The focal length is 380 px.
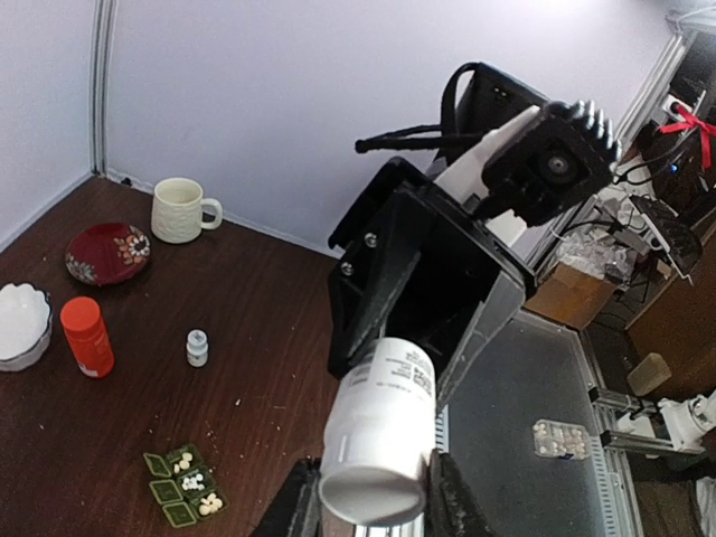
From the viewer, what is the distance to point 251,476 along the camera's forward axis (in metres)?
0.40

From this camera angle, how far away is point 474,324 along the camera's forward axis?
0.475ft

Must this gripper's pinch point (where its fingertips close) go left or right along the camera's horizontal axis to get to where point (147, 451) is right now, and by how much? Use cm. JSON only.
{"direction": "left", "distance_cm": 26.7}

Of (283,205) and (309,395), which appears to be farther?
(283,205)

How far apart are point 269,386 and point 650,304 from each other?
3040 millimetres

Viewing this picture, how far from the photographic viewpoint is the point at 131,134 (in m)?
0.69

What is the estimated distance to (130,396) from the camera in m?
0.41

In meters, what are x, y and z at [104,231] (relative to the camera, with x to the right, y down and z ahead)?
(-0.476, -0.088, 0.565)

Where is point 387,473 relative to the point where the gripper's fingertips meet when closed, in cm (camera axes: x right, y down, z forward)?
(0.4, -0.7, -1.1)

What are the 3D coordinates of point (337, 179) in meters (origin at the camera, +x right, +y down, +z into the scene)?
(-0.060, -0.195, 0.716)

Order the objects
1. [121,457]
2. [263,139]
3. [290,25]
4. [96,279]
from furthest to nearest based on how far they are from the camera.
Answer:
[263,139] > [290,25] > [96,279] > [121,457]

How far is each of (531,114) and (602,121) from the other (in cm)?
2.9

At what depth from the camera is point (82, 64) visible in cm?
52.5

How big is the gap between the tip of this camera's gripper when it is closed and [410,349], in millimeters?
45

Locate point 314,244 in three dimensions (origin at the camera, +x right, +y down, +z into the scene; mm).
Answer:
(-116, -77, 814)

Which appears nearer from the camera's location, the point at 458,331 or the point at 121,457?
the point at 458,331

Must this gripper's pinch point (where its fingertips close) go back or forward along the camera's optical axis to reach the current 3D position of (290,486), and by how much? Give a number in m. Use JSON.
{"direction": "back", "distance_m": 0.018}

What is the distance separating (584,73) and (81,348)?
2.829 feet

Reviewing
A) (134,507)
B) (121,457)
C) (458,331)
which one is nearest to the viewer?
(458,331)

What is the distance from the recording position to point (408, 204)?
0.509ft

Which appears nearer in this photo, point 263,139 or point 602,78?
point 602,78

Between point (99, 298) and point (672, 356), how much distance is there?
9.909 ft

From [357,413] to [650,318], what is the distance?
317.1 centimetres

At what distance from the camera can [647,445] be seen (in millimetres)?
622

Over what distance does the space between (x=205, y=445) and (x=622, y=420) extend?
32.67 inches

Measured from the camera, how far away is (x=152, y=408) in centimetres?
41.1

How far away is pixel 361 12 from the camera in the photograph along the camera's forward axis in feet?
1.69
